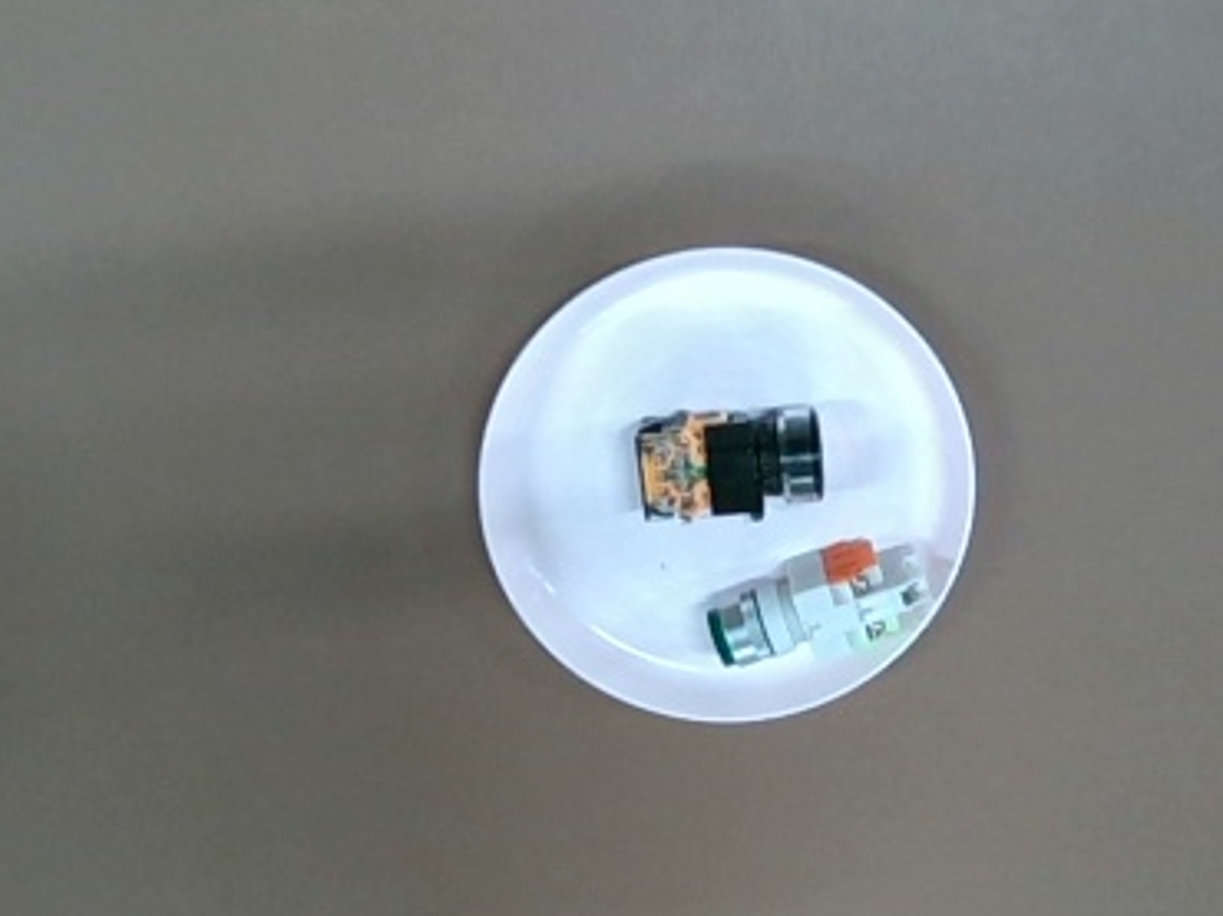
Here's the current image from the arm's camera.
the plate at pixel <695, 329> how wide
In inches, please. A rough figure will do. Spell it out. Seven inches
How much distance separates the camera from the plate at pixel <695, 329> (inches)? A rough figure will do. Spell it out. Nineteen inches
